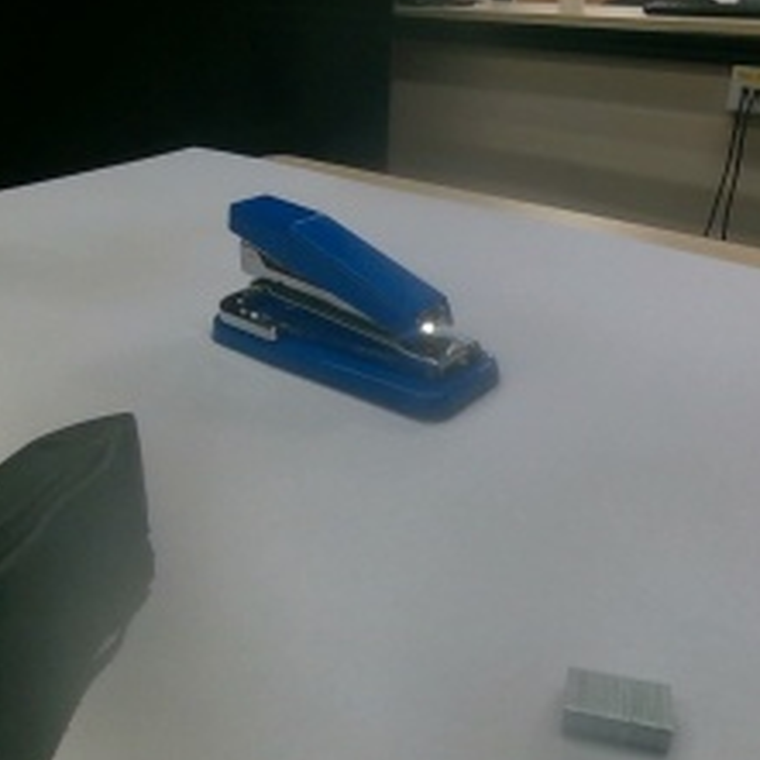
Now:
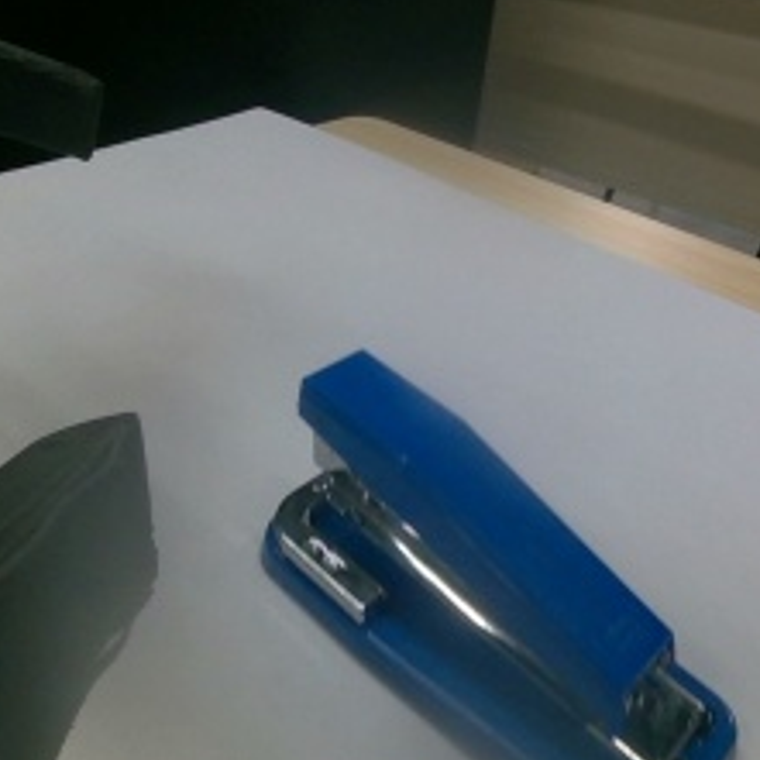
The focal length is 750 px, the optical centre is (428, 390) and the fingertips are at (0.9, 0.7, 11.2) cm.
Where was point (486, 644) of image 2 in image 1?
[348, 330]
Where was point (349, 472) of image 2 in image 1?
[264, 270]
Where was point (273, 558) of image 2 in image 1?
[218, 330]
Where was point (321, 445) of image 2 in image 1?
[244, 248]
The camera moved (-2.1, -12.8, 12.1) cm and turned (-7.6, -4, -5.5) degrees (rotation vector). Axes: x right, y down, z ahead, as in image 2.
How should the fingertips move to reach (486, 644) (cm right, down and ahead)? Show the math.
Match in image 1: (348, 330)
Lens distortion: small
With the camera's turn undone = (348, 330) rotated by (7.6, 4, 5.5) degrees = (411, 224)
Shift in y = 224 - 644 = -420 px
Pixels from centre = 224 - 390 = -166 px
Depth = (focal length · move down - pixels from centre · move ahead) / shift = (750 · (-12.8) - (-166) · 12.1) / (-420) = (-9600 - (-2008.6)) / (-420) = -7591.4 / (-420) = 18.1 cm
Right of the camera = (x - centre x) · depth / focal length = (486 - 428) · 18.1 / 750 = 1.4 cm
Down from the camera = (y - centre y) · depth / focal length = (644 - 390) · 18.1 / 750 = 6.1 cm
Offset = (right, down, depth) - fingertips = (1.4, 6.1, 18.1) - (0.9, 0.7, 11.2) = (0.5, 5.4, 6.9) cm
Would closing now pinch that exact spot? no
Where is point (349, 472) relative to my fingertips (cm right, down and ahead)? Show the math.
Match in image 1: (264, 270)
Lens distortion: small
With the camera's turn undone = (264, 270) rotated by (7.6, 4, 5.5) degrees = (331, 154)
Shift in y = 154 - 472 = -318 px
Pixels from centre = 154 - 390 = -236 px
Depth = (focal length · move down - pixels from centre · move ahead) / shift = (750 · (-12.8) - (-236) · 12.1) / (-318) = (-9600 - (-2855.6)) / (-318) = -6744.4 / (-318) = 21.2 cm
Right of the camera = (x - centre x) · depth / focal length = (349 - 428) · 21.2 / 750 = -2.2 cm
Down from the camera = (y - centre y) · depth / focal length = (472 - 390) · 21.2 / 750 = 2.3 cm
Offset = (right, down, depth) - fingertips = (-2.2, 2.3, 21.2) - (0.9, 0.7, 11.2) = (-3.1, 1.6, 10.0) cm
Would closing now pinch that exact spot? no
